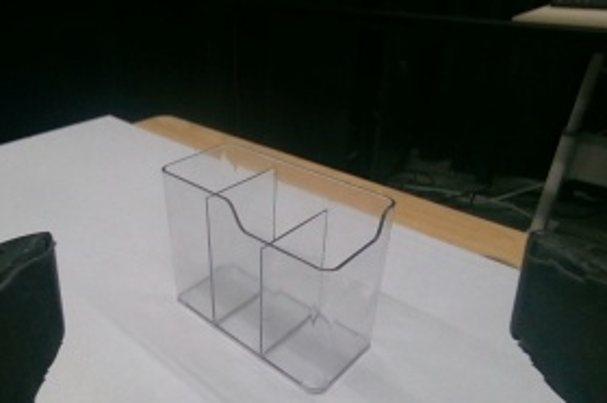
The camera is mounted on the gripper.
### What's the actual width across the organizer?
13.1 cm

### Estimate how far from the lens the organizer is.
25.1 cm

